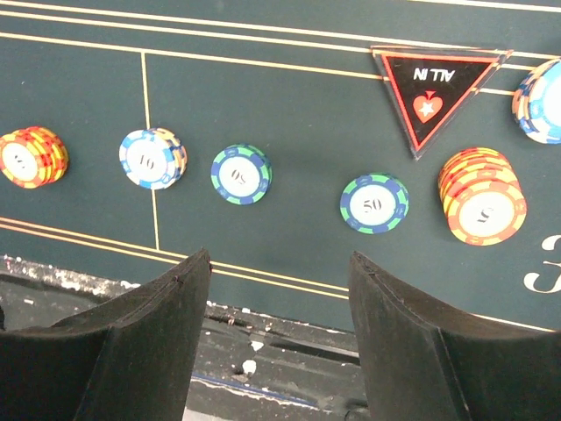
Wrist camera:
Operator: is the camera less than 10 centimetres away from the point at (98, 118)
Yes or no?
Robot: no
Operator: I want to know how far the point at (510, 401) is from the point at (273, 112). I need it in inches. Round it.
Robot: ~8 inches
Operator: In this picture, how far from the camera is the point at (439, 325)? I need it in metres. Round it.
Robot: 0.07 metres, roughly.
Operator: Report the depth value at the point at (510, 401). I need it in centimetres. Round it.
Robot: It's about 5 centimetres away.
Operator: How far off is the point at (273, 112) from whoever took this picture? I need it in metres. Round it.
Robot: Close to 0.22 metres.
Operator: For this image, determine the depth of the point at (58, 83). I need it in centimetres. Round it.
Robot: Roughly 24 centimetres.
